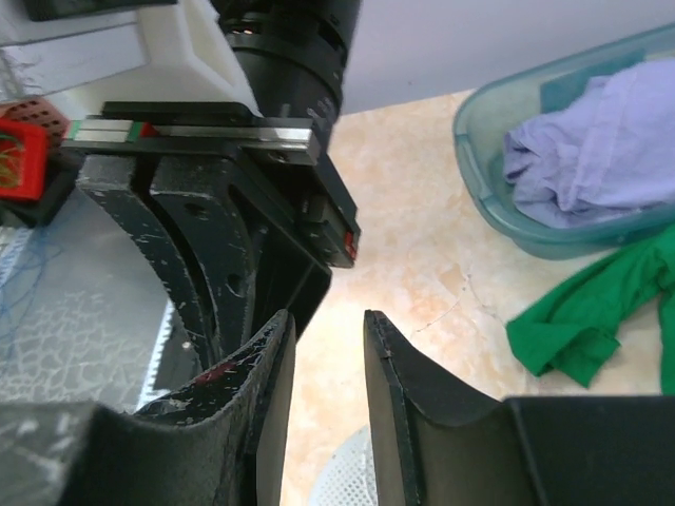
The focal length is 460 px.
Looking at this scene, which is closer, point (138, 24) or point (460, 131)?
point (138, 24)

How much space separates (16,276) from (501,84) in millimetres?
798

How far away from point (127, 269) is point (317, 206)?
606 mm

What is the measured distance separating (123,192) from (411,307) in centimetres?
42.0

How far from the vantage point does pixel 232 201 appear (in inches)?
4.90

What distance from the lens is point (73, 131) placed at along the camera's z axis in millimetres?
137

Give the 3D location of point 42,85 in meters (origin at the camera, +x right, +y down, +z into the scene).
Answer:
(-0.054, -0.030, 0.083)

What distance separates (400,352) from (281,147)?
62 mm

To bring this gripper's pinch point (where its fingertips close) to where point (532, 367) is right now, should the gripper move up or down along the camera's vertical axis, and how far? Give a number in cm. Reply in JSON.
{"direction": "down", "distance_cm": 8.3}

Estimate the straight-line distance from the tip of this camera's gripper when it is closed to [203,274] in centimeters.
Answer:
4.7

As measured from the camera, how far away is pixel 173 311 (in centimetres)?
61.0

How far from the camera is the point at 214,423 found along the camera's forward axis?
0.197 feet

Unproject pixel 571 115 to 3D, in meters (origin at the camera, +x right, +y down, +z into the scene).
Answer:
(0.266, -0.156, 0.513)

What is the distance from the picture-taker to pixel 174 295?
165 millimetres

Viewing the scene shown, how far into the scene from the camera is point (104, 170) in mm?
130

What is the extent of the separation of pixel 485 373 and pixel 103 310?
1.713 ft

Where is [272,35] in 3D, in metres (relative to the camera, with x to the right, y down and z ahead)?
(-0.023, -0.077, 0.160)

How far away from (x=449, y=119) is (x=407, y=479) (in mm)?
656

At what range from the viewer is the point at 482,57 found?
27.26 inches

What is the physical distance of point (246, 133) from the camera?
125mm

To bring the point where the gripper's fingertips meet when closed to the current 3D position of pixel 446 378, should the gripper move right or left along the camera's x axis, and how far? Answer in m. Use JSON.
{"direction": "right", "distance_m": 0.023}

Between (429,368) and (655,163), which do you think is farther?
(655,163)

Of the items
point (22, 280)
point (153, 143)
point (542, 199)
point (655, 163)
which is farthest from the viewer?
point (22, 280)

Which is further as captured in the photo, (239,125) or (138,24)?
(239,125)

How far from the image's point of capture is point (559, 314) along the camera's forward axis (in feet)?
1.439

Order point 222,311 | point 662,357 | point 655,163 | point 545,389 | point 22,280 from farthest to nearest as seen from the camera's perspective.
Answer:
point 22,280, point 655,163, point 545,389, point 662,357, point 222,311

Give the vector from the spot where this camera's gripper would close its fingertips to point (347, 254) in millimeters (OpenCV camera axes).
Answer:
(6, -21, 42)
